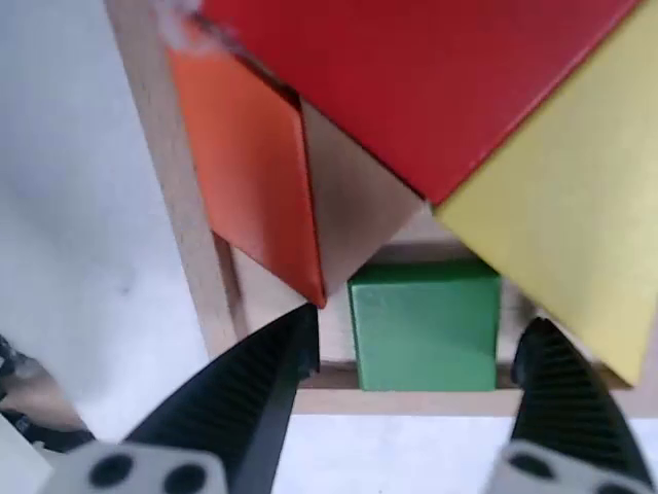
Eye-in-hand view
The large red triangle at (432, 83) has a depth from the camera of 3.8 inches.
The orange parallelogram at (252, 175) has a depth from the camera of 4.4 inches.
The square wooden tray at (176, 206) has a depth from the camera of 4.7 inches.
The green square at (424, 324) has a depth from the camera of 5.0 inches.
